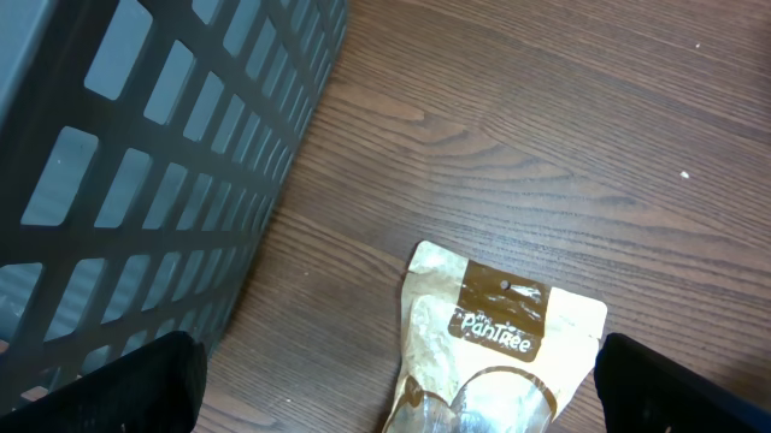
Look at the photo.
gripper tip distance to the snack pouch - 23.0 cm
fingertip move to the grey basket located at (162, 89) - Left 7.1 cm; up 5.5 cm; forward 5.7 cm
